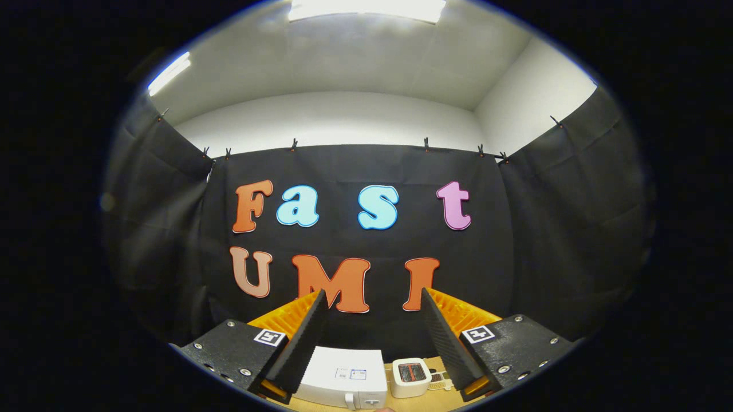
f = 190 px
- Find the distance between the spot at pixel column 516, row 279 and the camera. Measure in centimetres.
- around 69.5 centimetres
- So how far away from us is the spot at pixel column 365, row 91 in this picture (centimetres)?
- around 204.8 centimetres
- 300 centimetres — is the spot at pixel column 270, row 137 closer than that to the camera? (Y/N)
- Y
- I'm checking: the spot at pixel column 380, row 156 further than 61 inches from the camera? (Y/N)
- N
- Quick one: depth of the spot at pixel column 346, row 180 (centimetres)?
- around 88.6 centimetres
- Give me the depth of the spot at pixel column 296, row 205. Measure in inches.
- around 33.6 inches
